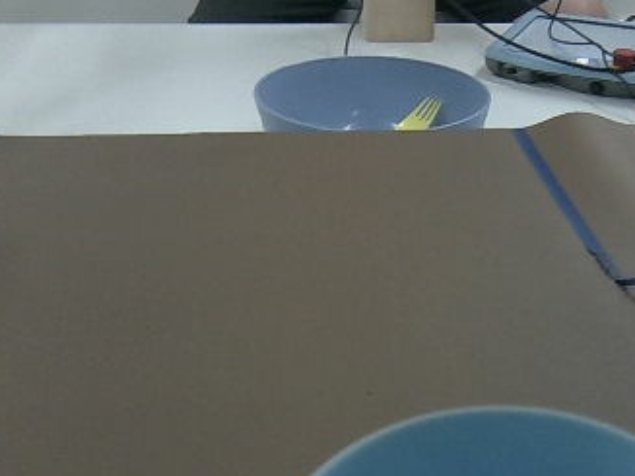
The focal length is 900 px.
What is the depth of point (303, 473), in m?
0.355
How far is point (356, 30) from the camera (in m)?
1.244
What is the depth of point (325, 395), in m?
0.397
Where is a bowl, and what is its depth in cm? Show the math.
Pixel: (334, 94)
Endpoints: (255, 95), (488, 91)
Size in pixels = sqrt((488 - 255)**2 + (95 - 91)**2) = 233 px
Actual size ~ 19.5 cm
Depth = focal length * actual size / size in pixels = 900 * 19.5 / 233 = 75.3 cm
